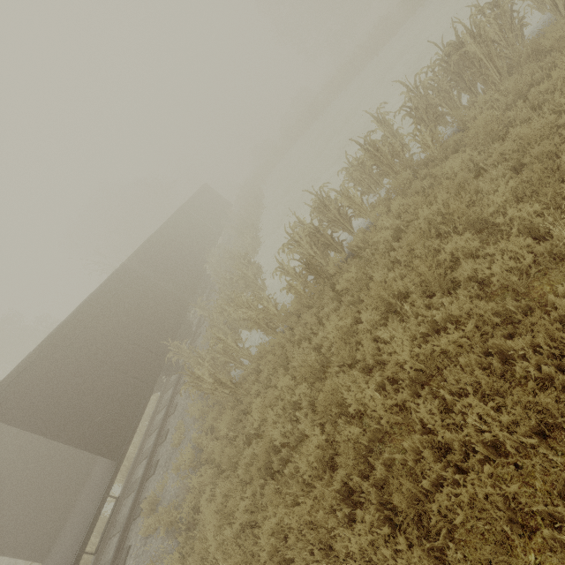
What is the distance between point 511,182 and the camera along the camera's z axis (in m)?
4.41

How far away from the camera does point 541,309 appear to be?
3596 millimetres

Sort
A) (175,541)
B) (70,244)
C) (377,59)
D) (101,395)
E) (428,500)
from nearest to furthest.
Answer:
1. (428,500)
2. (175,541)
3. (101,395)
4. (377,59)
5. (70,244)

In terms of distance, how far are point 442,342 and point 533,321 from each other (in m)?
0.97

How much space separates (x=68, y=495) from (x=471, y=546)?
11.8 m

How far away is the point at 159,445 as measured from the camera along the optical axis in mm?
9617

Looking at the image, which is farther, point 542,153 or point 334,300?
point 334,300

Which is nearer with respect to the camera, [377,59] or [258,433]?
[258,433]

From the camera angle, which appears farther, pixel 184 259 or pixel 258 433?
pixel 184 259

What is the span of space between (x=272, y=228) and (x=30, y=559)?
17920mm

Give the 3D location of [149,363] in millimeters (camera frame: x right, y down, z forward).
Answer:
(-5023, 3054, 10680)

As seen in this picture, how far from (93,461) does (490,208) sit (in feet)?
45.9

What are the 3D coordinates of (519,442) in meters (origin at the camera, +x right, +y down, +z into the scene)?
(2.41, 1.63, 2.88)

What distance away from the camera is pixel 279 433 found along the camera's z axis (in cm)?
554

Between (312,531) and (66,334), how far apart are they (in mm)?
9475

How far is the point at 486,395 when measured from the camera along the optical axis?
10.5 ft

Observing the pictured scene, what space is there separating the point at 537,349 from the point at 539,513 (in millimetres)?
1504

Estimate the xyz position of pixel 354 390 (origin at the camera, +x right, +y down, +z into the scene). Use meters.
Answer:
(1.20, 1.81, 4.72)

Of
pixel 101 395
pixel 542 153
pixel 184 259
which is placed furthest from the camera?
pixel 184 259

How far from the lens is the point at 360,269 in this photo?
6648 mm

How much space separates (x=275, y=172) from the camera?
3431cm

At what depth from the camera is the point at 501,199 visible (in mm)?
4379
